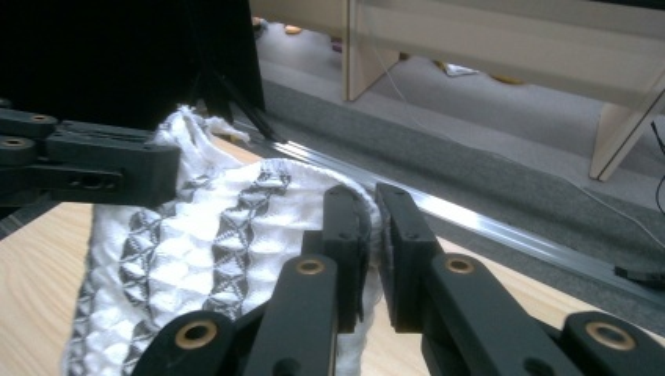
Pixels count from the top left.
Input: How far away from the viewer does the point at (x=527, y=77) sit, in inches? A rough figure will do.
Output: Maybe 50 inches.
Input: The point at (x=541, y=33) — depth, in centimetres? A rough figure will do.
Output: 117 centimetres.
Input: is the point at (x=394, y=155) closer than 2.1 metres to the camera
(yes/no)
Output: yes
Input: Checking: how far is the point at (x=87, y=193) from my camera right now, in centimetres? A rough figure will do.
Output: It's about 10 centimetres away.
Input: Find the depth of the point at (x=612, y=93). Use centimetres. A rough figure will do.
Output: That's 117 centimetres.
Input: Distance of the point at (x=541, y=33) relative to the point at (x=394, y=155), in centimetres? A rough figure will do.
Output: Estimated: 68 centimetres.
